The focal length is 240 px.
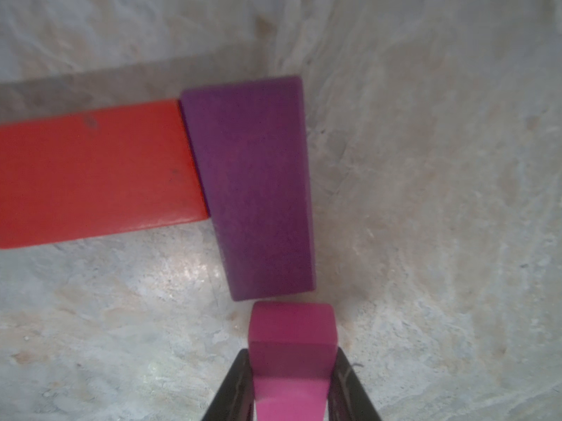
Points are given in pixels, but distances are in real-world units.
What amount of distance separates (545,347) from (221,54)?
194 millimetres

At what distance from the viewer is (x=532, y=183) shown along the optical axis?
8.4 cm

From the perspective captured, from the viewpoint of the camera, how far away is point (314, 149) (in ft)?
0.257

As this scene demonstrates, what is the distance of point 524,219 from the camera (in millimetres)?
89

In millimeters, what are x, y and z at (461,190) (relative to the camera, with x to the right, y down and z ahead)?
(66, -7, 84)

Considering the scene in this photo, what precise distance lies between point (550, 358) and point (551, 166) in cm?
10.8

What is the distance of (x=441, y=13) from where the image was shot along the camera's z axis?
0.217ft

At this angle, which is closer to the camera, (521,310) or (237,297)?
(237,297)

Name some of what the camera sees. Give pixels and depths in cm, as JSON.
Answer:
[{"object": "purple block", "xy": [253, 181], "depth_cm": 6.5}, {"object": "magenta block", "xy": [292, 327], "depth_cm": 8.5}, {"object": "marbled tabletop", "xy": [472, 181], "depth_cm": 8.3}, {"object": "red block", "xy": [82, 171], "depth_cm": 6.3}]

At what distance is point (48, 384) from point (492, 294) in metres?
0.212

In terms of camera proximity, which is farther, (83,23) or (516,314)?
(516,314)

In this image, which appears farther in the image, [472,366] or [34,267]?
[472,366]

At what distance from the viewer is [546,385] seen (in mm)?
126

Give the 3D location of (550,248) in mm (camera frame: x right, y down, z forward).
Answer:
(113, 15, 94)

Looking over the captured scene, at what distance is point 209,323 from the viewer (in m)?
0.103

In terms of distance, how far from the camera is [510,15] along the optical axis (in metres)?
0.066

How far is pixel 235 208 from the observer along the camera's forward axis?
6.8 centimetres

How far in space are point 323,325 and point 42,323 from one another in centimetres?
11.7
